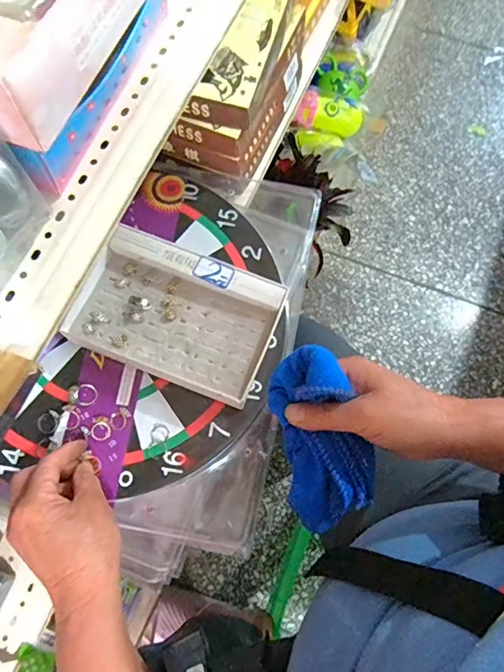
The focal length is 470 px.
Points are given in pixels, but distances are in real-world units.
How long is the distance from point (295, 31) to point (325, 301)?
2.159 ft

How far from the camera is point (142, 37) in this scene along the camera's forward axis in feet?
1.119

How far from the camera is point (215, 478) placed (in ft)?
1.434

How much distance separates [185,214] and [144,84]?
180mm

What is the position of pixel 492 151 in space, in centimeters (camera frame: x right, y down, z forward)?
(64.6, -49.5, 125.2)

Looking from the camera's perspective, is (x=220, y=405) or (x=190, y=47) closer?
(x=190, y=47)

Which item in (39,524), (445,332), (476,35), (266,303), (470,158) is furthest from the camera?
(476,35)

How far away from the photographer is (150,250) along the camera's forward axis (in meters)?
0.459

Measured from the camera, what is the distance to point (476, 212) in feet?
3.925

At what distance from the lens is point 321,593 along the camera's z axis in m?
0.376

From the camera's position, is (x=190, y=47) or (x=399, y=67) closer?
(x=190, y=47)

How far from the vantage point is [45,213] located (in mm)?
301

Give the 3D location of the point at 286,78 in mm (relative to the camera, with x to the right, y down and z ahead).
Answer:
(40, -300, 556)

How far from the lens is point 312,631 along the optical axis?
0.363 m

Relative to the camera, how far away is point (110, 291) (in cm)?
46.3

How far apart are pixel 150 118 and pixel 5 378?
0.671ft

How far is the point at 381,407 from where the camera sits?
31.8 centimetres

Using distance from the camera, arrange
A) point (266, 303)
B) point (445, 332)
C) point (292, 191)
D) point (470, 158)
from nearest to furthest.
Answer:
point (266, 303) < point (292, 191) < point (445, 332) < point (470, 158)

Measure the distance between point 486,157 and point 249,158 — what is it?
3.222 feet

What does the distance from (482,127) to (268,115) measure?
39.18 inches

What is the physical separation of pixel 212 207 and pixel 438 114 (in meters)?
1.055

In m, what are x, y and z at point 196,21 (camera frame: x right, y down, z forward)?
(-0.042, -0.237, 0.363)

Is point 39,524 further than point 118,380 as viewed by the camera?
No
